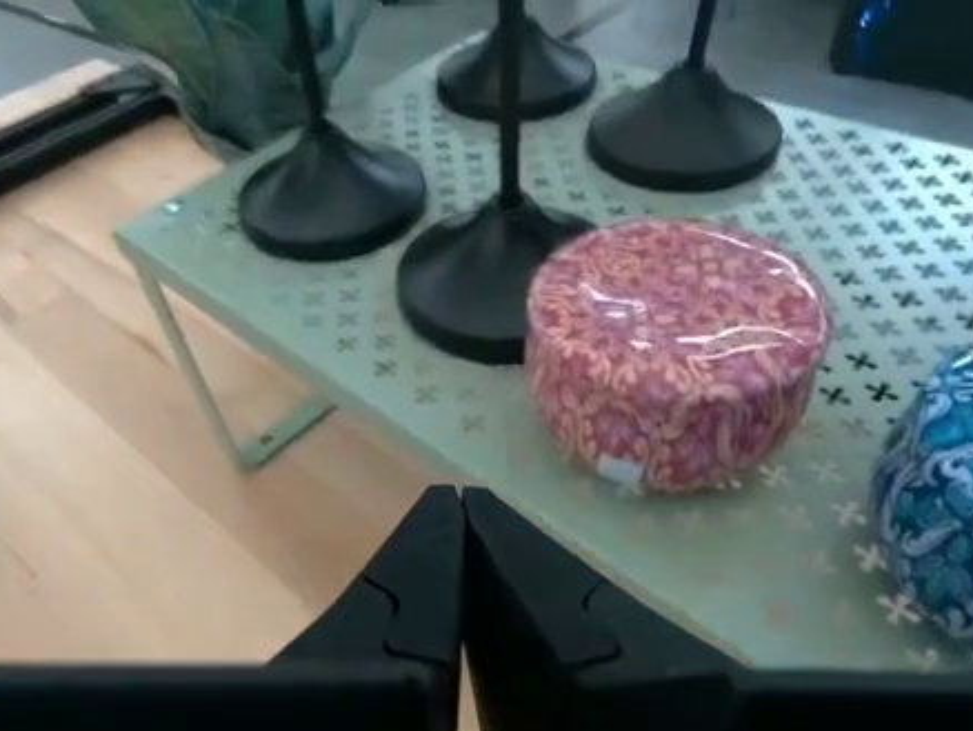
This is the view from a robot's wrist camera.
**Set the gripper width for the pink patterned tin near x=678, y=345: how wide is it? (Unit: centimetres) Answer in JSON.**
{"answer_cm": 5.9}

